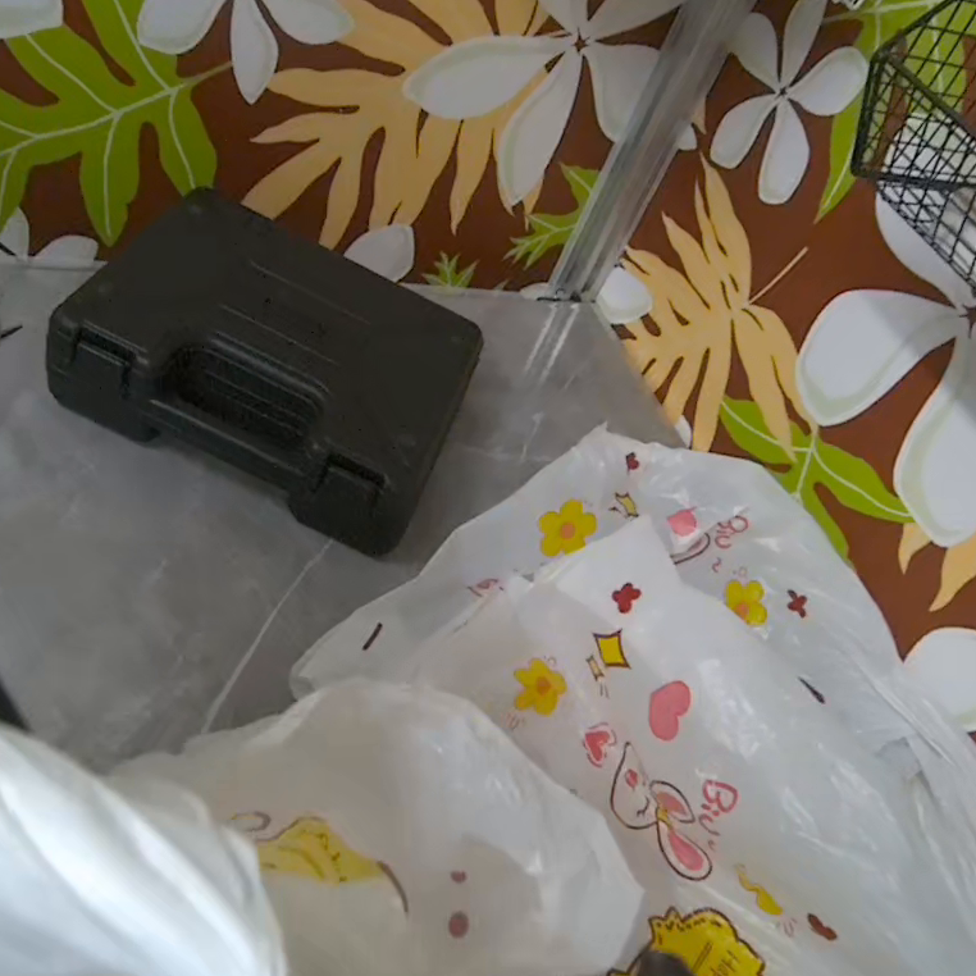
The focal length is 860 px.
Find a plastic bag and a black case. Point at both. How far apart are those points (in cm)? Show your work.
Plastic bag: pixel (646, 611), depth ≈ 47.3 cm
Black case: pixel (227, 338), depth ≈ 51.9 cm
Difference in the image plane ≈ 28.4 cm
Depth difference = 51.9 - 47.3 = 4.6 cm
Straight-line distance = sqrt(difference in the image plane^2 + depth difference^2) = sqrt(28.4^2 + 4.6^2) = 28.8 cm
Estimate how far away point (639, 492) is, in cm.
59.5
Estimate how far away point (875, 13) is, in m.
0.589
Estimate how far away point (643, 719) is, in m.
0.458
